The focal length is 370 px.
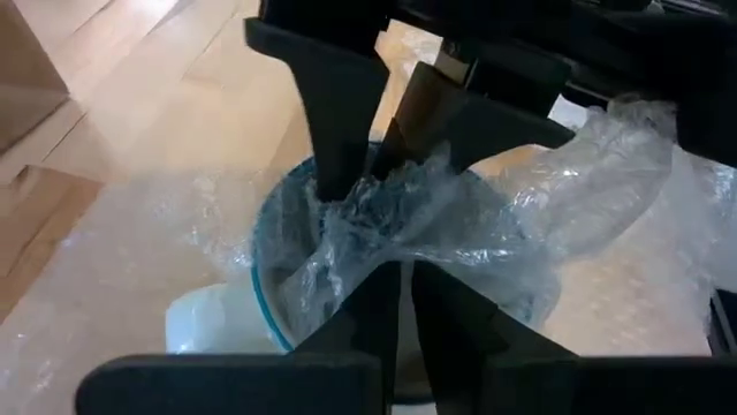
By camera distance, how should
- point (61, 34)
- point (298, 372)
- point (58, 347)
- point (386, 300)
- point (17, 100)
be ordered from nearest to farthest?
point (298, 372)
point (386, 300)
point (58, 347)
point (17, 100)
point (61, 34)

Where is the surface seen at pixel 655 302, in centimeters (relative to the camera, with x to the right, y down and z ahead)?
(19.4, 6.3, 25.2)

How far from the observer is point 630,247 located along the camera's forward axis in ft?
0.898

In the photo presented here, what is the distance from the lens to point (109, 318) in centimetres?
18.9

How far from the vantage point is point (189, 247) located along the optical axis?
216mm

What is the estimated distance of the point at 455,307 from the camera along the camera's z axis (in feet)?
0.245

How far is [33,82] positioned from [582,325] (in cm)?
37.8

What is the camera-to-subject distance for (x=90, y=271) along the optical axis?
19.9 centimetres

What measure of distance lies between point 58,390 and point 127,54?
24.2 cm

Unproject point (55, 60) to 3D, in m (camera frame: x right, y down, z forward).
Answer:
(-0.234, -0.111, 0.273)

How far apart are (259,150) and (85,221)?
111mm

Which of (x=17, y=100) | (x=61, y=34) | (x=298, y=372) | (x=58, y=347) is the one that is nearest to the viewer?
(x=298, y=372)

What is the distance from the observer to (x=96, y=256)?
0.667 feet

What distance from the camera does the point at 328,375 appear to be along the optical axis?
34 millimetres

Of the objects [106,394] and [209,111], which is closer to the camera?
[106,394]

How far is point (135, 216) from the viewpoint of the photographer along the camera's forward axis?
22.0cm

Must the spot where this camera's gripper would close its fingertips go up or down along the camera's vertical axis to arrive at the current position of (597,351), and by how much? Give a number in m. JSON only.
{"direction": "down", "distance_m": 0.068}

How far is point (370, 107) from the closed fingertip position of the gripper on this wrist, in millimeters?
54

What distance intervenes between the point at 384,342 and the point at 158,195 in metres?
0.218

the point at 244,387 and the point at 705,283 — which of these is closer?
the point at 244,387

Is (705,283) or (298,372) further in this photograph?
(705,283)

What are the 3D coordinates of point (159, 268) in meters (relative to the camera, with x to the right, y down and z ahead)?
(-0.119, 0.032, 0.207)

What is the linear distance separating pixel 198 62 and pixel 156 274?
0.601ft

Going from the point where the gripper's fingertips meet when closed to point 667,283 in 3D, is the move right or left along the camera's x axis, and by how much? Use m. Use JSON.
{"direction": "right", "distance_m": 0.199}

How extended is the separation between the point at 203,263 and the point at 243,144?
92 mm

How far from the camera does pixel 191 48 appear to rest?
0.307m

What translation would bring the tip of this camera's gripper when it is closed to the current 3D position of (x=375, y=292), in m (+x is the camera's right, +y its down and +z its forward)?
(-0.009, -0.001, -0.028)
